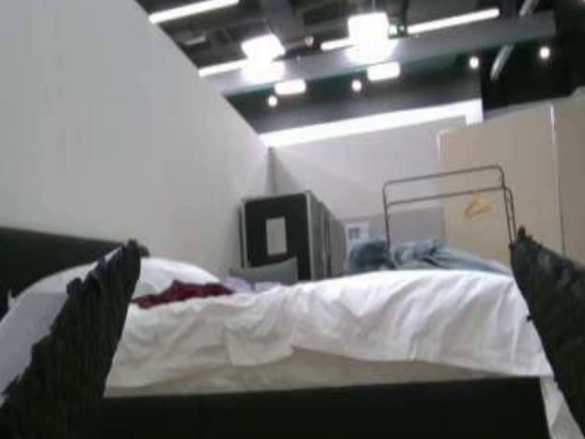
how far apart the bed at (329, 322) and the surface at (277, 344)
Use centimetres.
around 16 centimetres
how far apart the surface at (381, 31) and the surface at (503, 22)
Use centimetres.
around 196 centimetres
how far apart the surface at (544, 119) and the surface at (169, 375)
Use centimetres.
around 502 centimetres
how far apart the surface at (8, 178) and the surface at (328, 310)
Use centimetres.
around 152 centimetres
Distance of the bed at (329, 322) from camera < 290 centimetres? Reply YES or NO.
YES
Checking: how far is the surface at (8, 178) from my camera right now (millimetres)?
around 1976 millimetres
